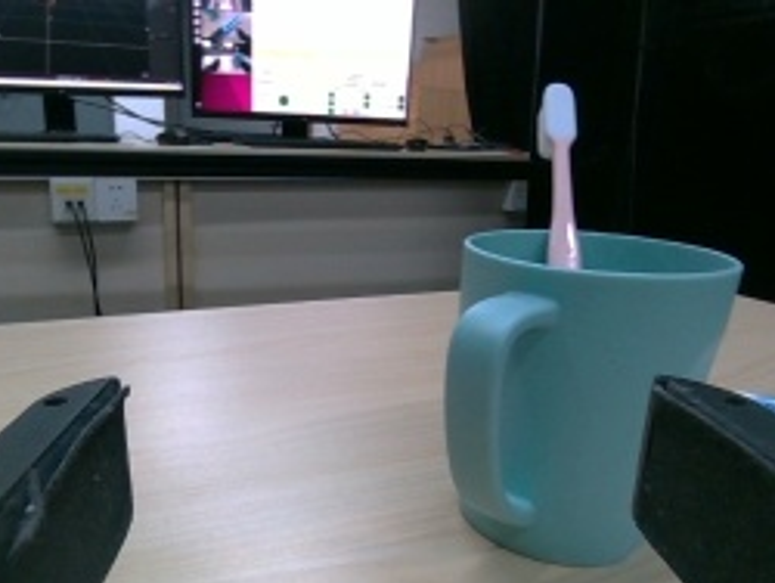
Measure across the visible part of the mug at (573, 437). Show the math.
True size ≈ 12.5 cm
Endpoints: (553, 562), (607, 235)
Size in the image = √((607 − 553)² + (562 − 235)²) = 331 px
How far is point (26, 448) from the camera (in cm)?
7.5
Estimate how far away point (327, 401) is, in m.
0.36
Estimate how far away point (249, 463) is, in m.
0.29
